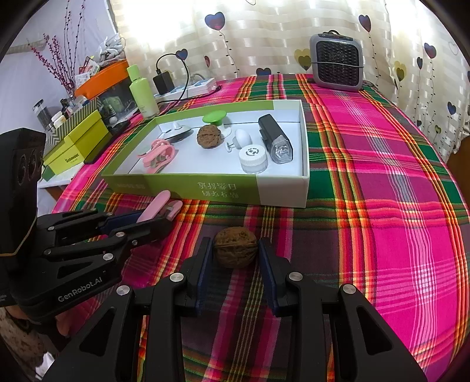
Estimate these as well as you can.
Q1. open gripper how much for the bigger walnut at x=209, y=138? In cm, please. Number only.
A1. 3.0

